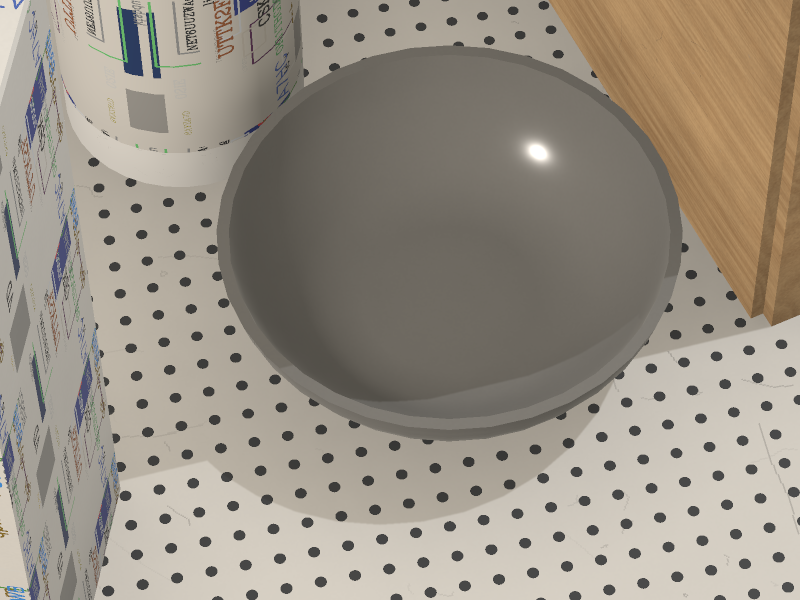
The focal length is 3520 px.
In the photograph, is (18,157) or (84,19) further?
(84,19)

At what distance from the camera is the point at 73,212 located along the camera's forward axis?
752 mm

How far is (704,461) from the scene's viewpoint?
85.8 centimetres

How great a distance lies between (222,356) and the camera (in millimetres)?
877

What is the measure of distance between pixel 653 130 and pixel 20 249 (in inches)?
9.52

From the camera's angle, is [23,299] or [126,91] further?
[126,91]

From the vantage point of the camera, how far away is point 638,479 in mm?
856

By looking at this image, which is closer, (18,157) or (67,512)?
(18,157)

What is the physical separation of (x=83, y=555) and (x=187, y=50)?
129mm

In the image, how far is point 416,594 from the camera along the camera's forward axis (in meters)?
0.839

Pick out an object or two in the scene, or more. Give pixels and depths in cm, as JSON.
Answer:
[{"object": "bowl", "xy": [449, 241], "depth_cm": 89.0}]

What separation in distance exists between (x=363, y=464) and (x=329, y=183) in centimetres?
7.7

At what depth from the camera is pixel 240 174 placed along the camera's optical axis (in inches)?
34.09

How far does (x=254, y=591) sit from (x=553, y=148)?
0.459 feet

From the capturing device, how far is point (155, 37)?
853mm

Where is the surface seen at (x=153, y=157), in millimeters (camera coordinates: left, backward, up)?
(63, -896, 36)

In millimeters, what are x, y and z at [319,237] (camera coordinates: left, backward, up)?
(20, -887, 16)

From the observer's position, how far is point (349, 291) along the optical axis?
0.882 metres
